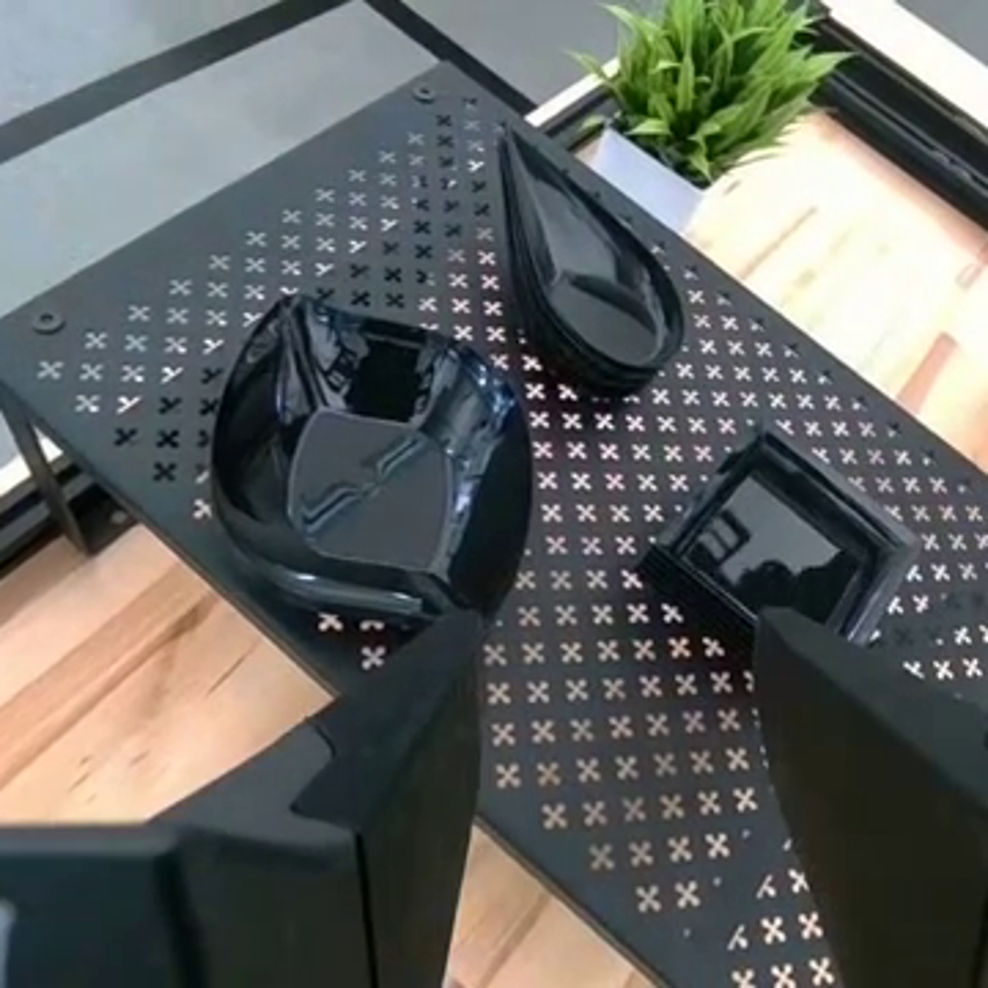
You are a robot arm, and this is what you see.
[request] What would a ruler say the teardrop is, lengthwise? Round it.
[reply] 7 centimetres
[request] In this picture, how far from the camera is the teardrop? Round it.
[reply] 29 centimetres
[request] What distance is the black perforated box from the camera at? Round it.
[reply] 25 centimetres
